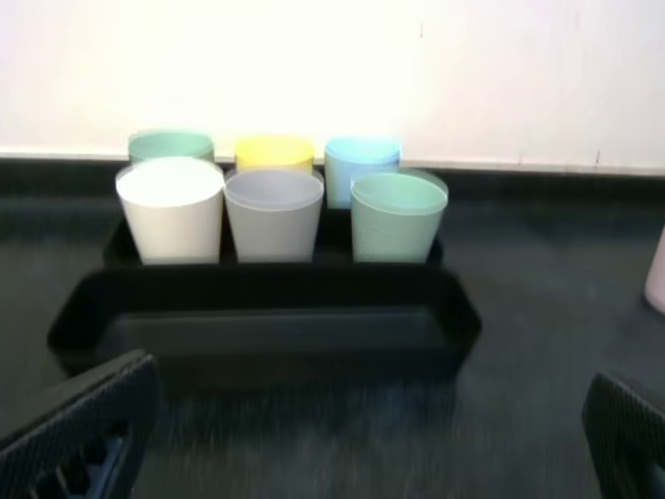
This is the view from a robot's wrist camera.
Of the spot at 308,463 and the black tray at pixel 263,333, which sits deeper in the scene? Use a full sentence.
As for the spot at 308,463 and the black tray at pixel 263,333, the farther away is the black tray at pixel 263,333.
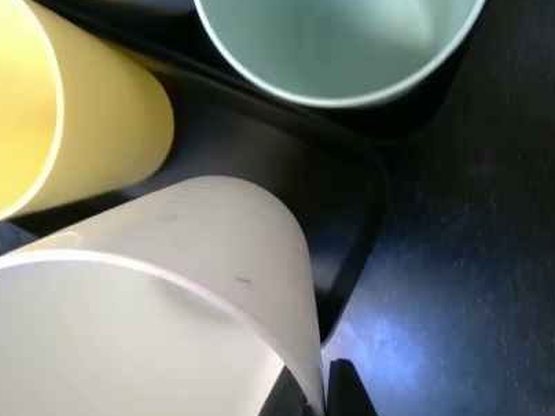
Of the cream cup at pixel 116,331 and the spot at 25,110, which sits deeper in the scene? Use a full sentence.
As for the cream cup at pixel 116,331 and the spot at 25,110, the farther away is the spot at 25,110.
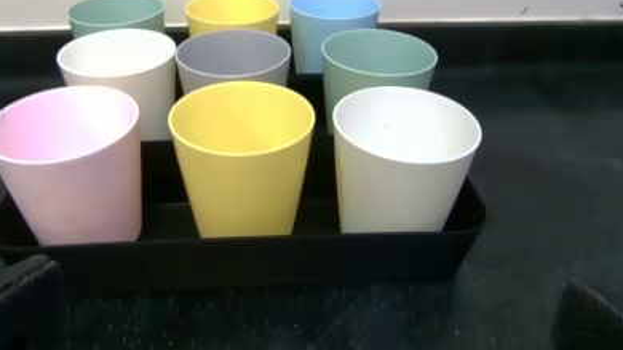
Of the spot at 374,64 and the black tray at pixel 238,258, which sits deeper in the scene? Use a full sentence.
As for the spot at 374,64 and the black tray at pixel 238,258, the farther away is the spot at 374,64.
